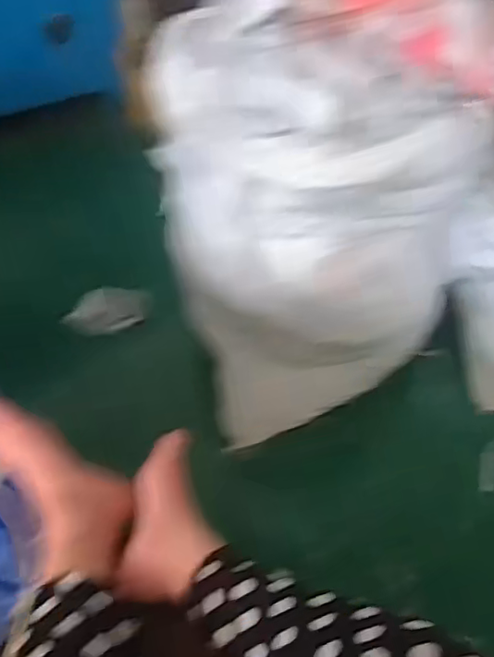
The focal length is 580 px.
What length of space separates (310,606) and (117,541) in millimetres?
272

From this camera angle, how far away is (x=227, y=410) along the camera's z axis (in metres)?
1.765

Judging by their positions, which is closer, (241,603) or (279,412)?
(241,603)

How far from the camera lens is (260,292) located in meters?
1.645

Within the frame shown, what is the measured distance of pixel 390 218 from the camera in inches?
63.20

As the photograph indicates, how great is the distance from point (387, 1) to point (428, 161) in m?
0.347

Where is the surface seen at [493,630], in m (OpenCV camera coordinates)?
(0.777, 0.951, 1.592)

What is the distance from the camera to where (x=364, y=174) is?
1.494m

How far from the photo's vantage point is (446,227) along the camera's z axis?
1.640m

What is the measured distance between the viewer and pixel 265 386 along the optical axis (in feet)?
5.594

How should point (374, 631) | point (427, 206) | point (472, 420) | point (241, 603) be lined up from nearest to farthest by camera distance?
1. point (374, 631)
2. point (241, 603)
3. point (427, 206)
4. point (472, 420)

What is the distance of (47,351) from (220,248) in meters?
0.945

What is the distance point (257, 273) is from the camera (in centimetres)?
162.0

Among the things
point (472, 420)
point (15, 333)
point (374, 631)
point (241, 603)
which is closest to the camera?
point (374, 631)

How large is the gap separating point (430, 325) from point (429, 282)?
0.461 feet

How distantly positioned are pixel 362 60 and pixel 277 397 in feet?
2.874

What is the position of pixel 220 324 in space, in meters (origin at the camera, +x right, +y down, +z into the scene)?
(-0.058, 0.002, 1.719)

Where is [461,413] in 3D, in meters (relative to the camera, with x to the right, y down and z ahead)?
(0.705, 0.275, 1.787)

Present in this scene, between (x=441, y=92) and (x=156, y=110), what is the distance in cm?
66.5

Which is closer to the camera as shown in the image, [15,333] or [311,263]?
[311,263]

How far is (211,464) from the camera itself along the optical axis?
7.296ft

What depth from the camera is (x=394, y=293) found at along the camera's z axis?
1709mm
